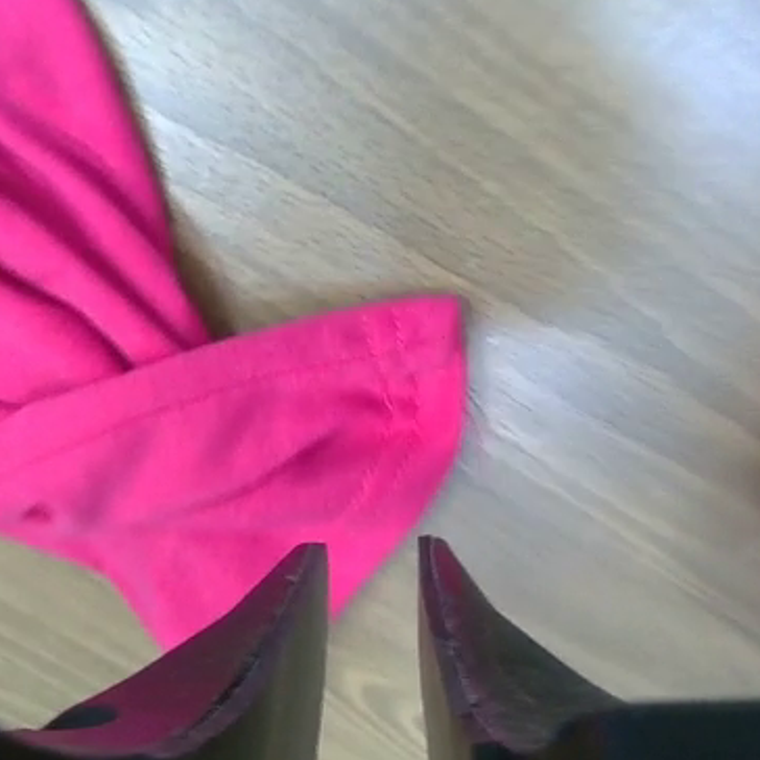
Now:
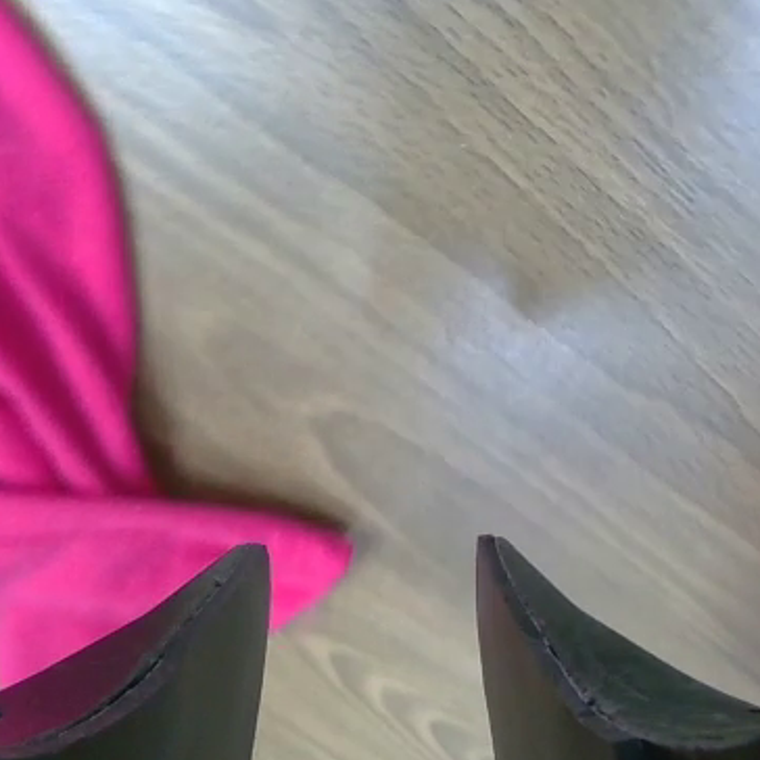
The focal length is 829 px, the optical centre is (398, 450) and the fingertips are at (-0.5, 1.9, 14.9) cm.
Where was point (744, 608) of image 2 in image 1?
[708, 549]
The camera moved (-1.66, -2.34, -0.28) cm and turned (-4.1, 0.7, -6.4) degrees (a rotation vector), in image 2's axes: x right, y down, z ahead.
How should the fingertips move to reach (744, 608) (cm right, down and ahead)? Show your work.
Same point in image 1: (708, 549)
Lens distortion: small
With the camera's turn undone = (708, 549) rotated by (4.1, -0.7, 6.4) degrees = (685, 522)
Parallax in y = 522 − 608 = -86 px
Pixels from centre = 522 − 450 = 72 px
Depth = (focal length × move down − pixels from centre × move ahead) / parallax = (829 × (-2.34) − 72 × (-0.28)) / (-86) = (-1939.86 − (-20.16)) / (-86) = -1919.7 / (-86) = 22.3 cm
Right of the camera = (x − centre x) × depth / focal length = (744 − 398) × 22.3 / 829 = 9.3 cm
Down from the camera = (y − centre y) × depth / focal length = (608 − 450) × 22.3 / 829 = 4.3 cm
Offset = (right, down, depth) − fingertips = (9.3, 4.3, 22.3) − (-0.5, 1.9, 14.9) = (9.8, 2.4, 7.4) cm
Between the fingers? no
